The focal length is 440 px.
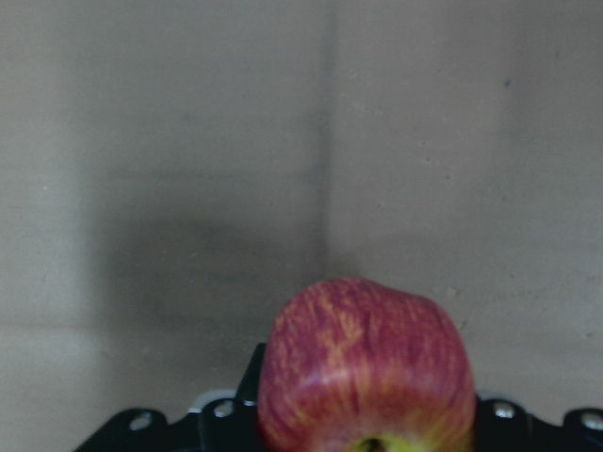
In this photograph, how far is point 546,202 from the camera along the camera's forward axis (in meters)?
0.145

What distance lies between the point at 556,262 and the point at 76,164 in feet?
0.545

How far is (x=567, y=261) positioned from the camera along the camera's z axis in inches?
5.85

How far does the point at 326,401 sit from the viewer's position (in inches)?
3.94

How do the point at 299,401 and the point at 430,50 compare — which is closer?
the point at 299,401

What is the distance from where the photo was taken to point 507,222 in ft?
0.481

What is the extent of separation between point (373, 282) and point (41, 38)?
0.132m

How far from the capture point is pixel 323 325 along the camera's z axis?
111 millimetres

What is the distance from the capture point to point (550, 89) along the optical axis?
139 millimetres

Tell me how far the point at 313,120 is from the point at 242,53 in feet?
0.101

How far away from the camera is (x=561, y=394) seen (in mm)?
157

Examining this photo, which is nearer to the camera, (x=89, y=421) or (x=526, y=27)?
(x=526, y=27)

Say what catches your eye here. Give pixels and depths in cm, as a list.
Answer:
- apple (367,368): 10.2 cm

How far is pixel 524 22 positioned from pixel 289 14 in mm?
74

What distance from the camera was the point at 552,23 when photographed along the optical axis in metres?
0.136

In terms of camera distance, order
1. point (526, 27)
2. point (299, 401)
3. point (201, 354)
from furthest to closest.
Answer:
point (201, 354) > point (526, 27) > point (299, 401)

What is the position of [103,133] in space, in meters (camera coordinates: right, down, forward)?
(-0.067, -0.031, 0.145)

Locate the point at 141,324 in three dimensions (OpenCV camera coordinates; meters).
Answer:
(-0.059, 0.036, 0.156)
